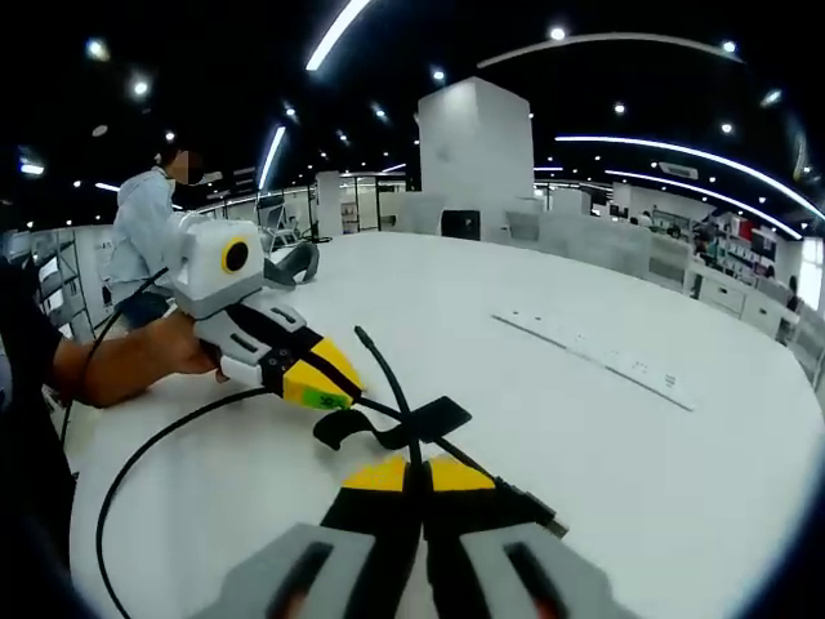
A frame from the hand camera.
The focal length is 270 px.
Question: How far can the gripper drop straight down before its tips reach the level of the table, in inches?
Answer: I'd estimate 1.9 inches.

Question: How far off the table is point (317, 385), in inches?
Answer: It's 1.8 inches up.

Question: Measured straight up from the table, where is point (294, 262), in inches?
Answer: Its height is 2.1 inches.

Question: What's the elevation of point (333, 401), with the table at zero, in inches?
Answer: Its height is 1.3 inches.

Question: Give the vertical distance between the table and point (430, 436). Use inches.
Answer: It's 0.0 inches up.

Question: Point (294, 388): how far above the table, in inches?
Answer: It's 1.8 inches up.

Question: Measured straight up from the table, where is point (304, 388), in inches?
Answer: Its height is 1.8 inches.

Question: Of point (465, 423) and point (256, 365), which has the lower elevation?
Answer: It's point (465, 423).

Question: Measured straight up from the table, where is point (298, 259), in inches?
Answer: Its height is 2.3 inches.

